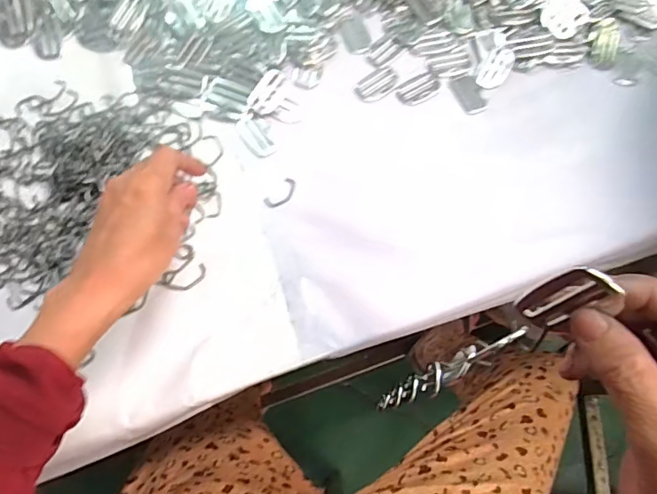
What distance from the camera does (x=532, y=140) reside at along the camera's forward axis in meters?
0.493

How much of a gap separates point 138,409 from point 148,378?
0.077ft

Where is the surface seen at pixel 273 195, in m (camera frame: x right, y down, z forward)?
(-0.051, -0.048, 0.455)

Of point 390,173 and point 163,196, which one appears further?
point 390,173

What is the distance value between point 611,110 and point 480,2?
17.7cm

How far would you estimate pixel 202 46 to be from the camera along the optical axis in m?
0.498

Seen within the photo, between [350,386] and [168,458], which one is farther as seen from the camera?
[350,386]

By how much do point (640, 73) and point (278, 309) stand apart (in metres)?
0.454

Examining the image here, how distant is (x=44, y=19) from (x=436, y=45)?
1.318 ft

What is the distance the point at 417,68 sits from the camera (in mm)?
512

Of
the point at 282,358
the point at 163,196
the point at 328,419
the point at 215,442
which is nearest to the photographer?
the point at 163,196

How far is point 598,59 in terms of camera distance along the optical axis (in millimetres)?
527

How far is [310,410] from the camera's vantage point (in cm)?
110.7

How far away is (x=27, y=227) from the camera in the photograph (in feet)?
1.415

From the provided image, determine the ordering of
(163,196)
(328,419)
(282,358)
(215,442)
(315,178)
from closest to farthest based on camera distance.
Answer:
1. (163,196)
2. (282,358)
3. (315,178)
4. (215,442)
5. (328,419)

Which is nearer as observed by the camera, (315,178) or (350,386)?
(315,178)

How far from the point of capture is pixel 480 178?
47.2cm

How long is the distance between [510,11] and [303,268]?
0.359 meters

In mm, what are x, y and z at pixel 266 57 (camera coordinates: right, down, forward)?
(-61, -187, 491)

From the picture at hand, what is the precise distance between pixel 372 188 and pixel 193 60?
0.724 ft

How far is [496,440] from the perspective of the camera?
1.712ft

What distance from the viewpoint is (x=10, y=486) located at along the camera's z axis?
28.0 cm

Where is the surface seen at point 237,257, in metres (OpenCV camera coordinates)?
(-0.079, 0.009, 0.434)
